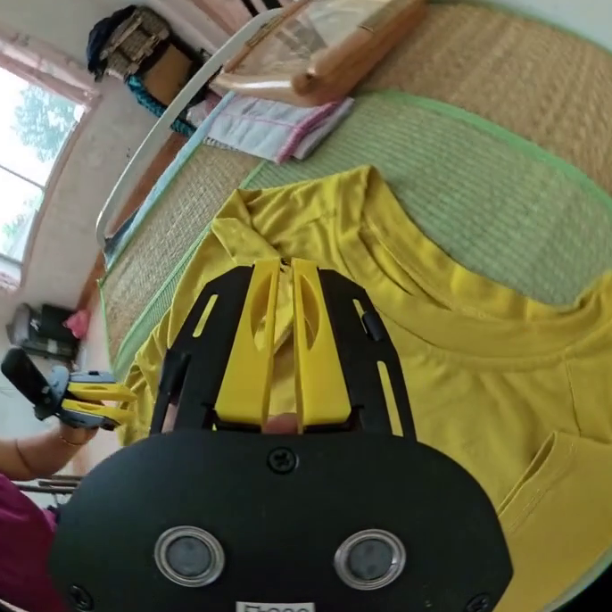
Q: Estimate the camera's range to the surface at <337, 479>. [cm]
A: 4.8
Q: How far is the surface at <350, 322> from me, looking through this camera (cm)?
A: 8.8
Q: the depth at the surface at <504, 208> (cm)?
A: 15.4
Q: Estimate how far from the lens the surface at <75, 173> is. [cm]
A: 158.3
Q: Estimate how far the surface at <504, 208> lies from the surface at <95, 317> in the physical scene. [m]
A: 3.486
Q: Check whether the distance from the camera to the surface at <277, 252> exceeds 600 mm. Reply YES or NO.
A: NO
